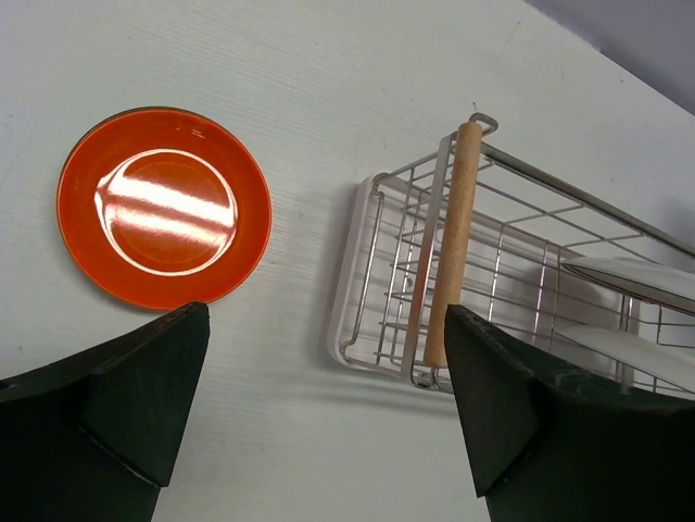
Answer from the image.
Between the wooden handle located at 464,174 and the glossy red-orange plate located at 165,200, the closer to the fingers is the wooden handle.
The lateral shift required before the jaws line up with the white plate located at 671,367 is 27.7 centimeters right.
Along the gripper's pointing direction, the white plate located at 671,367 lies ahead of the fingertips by 7.5 centimeters.
